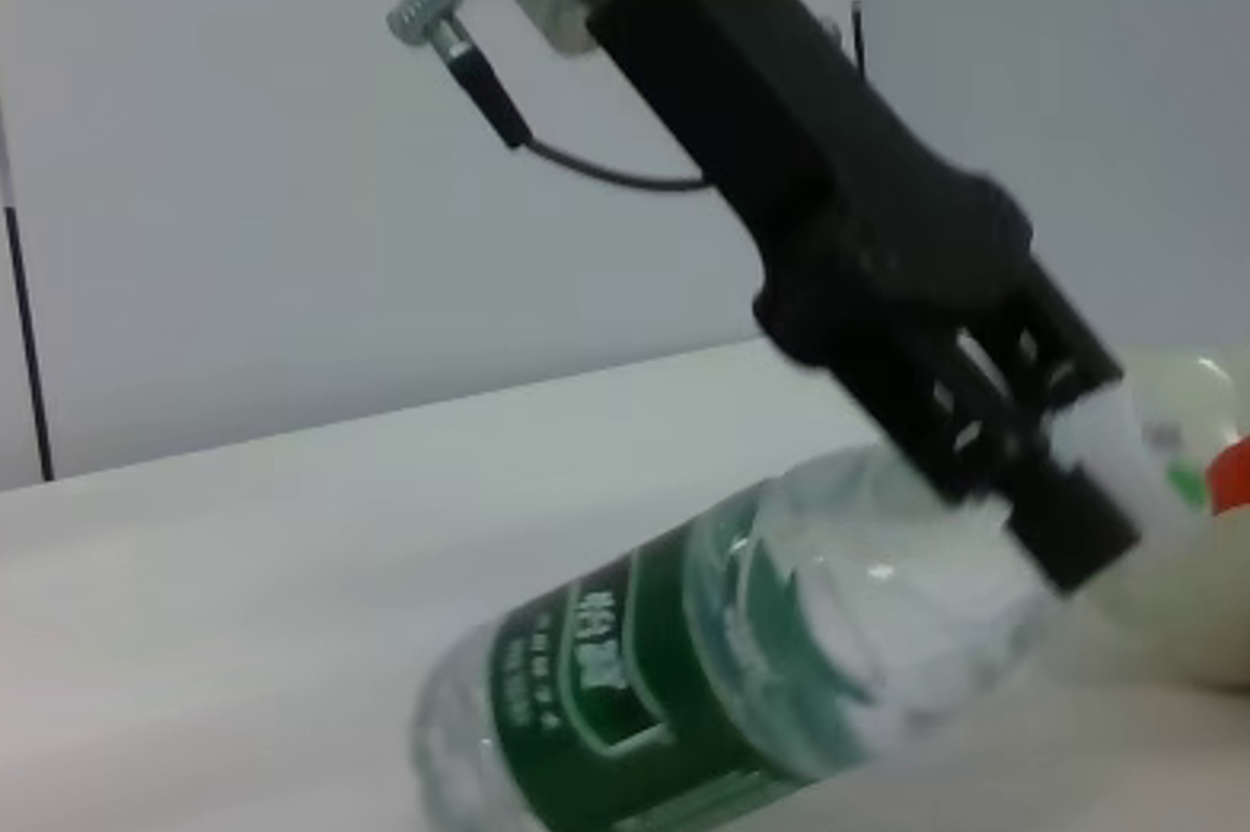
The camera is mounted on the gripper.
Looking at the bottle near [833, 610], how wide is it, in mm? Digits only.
53
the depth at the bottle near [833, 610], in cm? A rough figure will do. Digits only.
35
